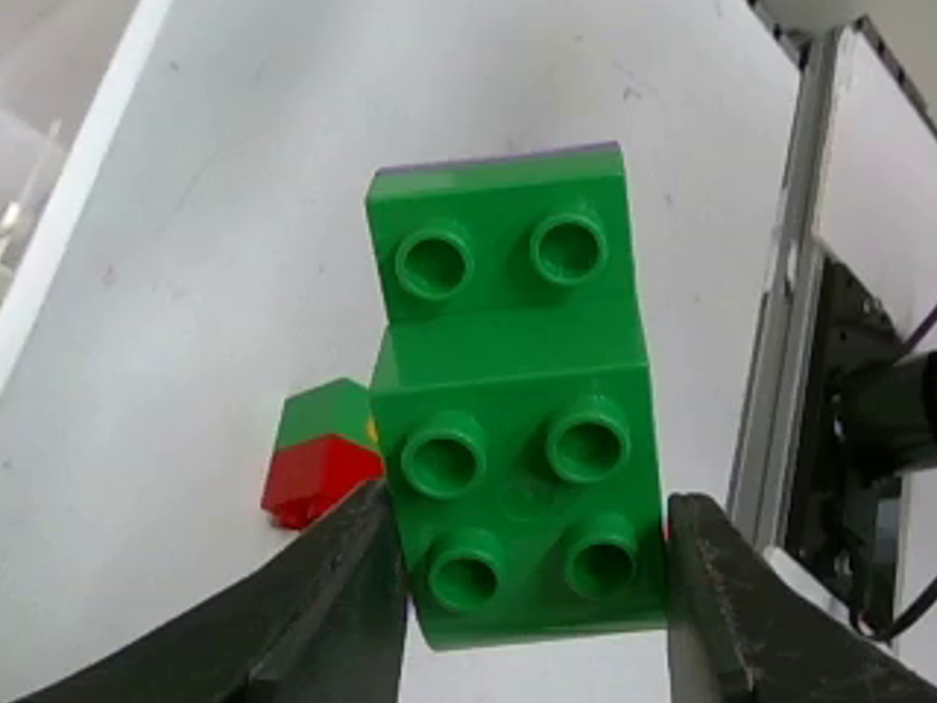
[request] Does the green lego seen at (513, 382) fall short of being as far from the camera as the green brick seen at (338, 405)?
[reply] Yes
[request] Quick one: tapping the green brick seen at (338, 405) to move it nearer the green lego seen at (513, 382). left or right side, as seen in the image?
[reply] Left
